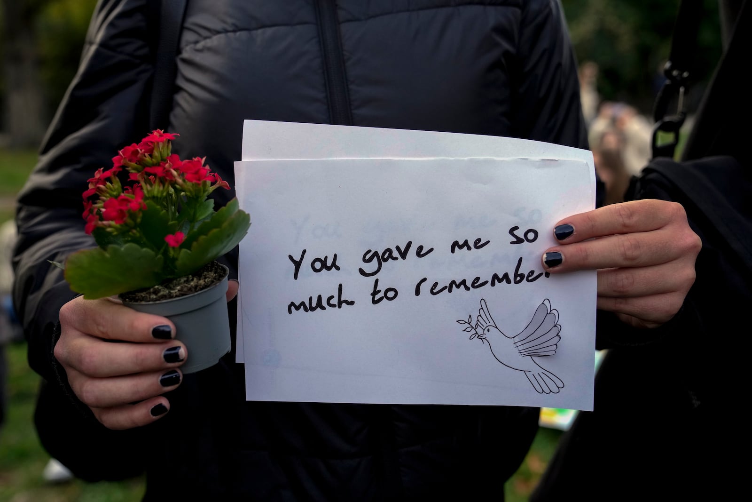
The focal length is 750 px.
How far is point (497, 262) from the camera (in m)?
0.486
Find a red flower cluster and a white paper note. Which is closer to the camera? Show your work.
Red flower cluster: at (146, 185), depth ~ 40.2 cm
White paper note: at (413, 278), depth ~ 48.9 cm
Depths: 40.2 < 48.9
Closer to the camera: red flower cluster
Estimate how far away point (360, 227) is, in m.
0.482
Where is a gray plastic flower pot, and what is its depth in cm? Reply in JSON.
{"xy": [197, 323], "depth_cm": 42.8}
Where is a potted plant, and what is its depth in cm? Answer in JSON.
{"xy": [161, 242], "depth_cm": 40.1}
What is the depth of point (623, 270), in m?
0.472
